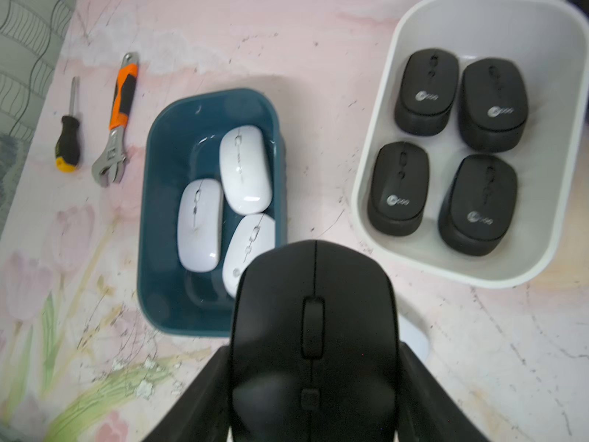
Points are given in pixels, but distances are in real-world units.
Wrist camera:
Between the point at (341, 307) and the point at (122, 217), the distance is 40.9 cm.
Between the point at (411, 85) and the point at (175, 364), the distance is 42.2 cm.
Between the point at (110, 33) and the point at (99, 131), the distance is 16.6 cm.
